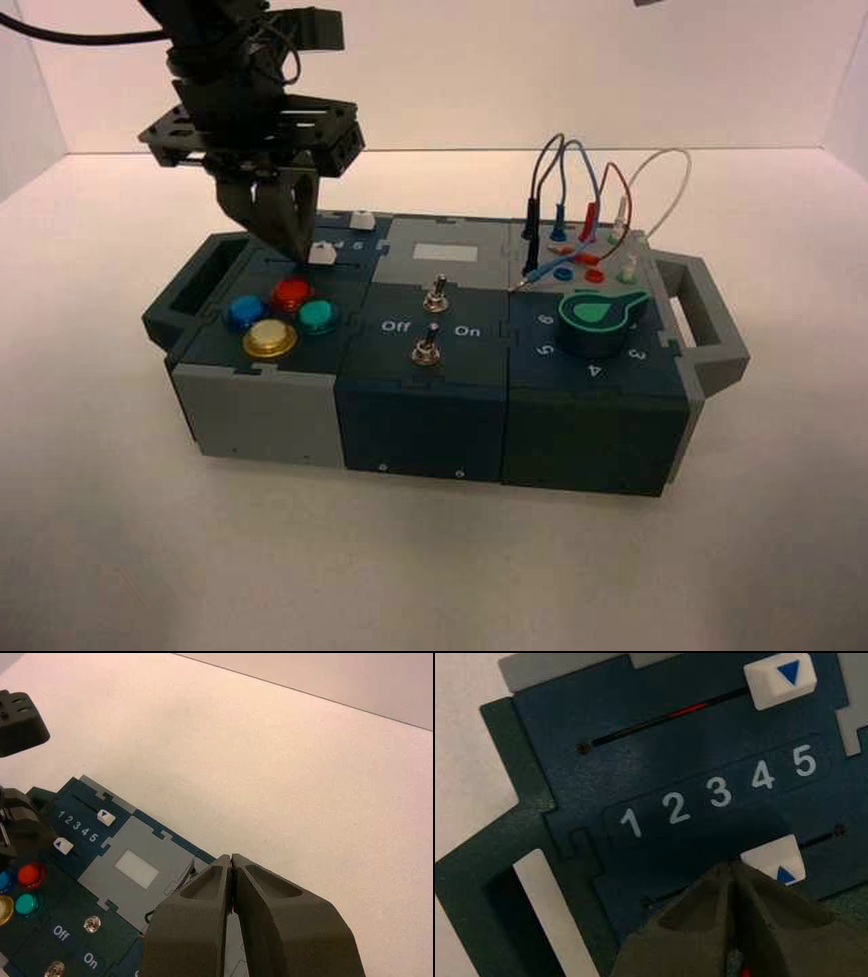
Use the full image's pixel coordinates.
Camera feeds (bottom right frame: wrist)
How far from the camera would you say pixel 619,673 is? Close to 132mm.
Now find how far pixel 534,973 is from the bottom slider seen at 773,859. My estimate is 92mm.
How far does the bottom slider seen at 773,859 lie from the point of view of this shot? That's 141mm.
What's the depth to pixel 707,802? About 141mm.
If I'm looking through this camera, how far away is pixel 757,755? Estimated at 138mm.
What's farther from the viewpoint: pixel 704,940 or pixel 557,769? Pixel 557,769, by depth.
